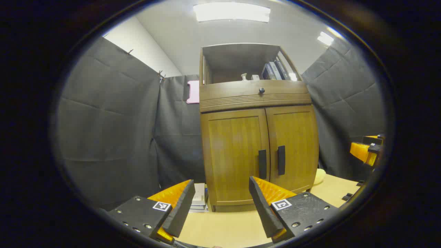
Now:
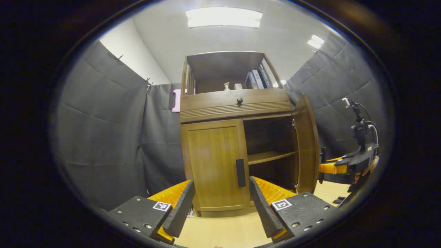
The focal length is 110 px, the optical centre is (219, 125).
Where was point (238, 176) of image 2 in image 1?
[260, 167]
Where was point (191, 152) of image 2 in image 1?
[211, 143]
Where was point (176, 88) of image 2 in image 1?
[190, 79]
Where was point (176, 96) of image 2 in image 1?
[190, 87]
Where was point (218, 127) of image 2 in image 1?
[240, 117]
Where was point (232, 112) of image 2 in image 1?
[254, 102]
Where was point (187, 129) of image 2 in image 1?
[208, 119]
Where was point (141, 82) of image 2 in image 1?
[153, 75]
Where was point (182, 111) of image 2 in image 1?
[202, 100]
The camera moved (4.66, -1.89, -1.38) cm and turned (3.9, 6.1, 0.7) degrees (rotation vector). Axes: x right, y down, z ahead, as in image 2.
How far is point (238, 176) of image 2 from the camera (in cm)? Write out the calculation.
Match in image 1: (260, 167)
Lens distortion: too large to triangulate
Estimated depth ≈ 41.5 cm
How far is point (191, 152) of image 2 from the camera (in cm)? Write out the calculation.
Match in image 1: (211, 143)
Lens distortion: too large to triangulate
Estimated depth ≈ 47.8 cm
